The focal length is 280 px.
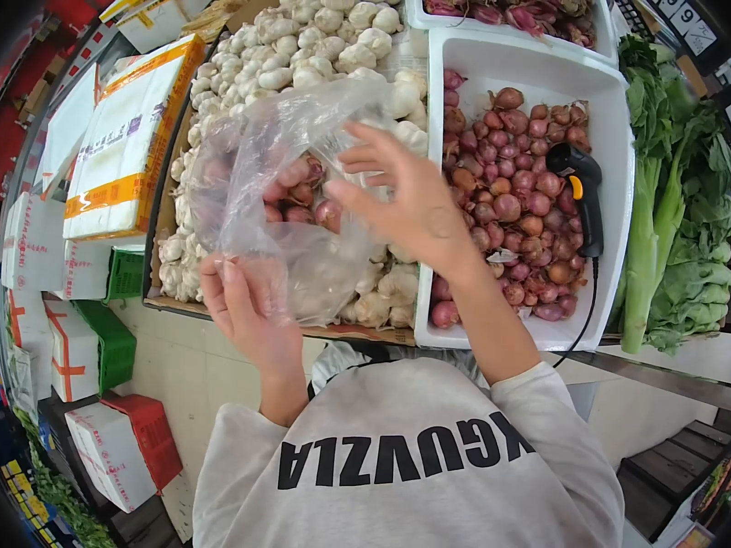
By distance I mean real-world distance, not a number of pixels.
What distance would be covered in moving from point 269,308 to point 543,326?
0.392m

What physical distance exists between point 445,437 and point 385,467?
58mm

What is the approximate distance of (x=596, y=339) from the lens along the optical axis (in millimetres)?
302

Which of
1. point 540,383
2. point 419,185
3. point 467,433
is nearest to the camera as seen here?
point 419,185

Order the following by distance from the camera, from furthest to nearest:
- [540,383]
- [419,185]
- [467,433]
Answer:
[540,383], [467,433], [419,185]

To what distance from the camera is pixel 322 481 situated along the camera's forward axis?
176mm

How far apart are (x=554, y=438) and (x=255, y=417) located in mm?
312

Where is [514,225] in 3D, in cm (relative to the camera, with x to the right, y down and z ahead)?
(22.2, -7.3, 37.5)

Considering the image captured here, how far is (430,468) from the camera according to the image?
179 millimetres

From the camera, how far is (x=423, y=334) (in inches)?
14.14

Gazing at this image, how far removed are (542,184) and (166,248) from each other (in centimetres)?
63.3

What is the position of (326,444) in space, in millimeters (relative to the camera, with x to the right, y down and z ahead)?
(-35, 150, 214)

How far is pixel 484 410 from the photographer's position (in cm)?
22.9

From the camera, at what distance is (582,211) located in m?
0.303

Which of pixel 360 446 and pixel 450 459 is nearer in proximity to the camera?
pixel 450 459

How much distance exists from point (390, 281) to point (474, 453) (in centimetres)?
25.3

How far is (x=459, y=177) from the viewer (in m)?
0.356

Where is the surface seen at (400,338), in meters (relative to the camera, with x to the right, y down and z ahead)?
(0.048, 0.086, 0.371)

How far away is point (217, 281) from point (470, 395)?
257 millimetres

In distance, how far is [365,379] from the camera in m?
0.340

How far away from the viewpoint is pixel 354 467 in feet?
0.617

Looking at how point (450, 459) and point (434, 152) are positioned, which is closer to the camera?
point (450, 459)
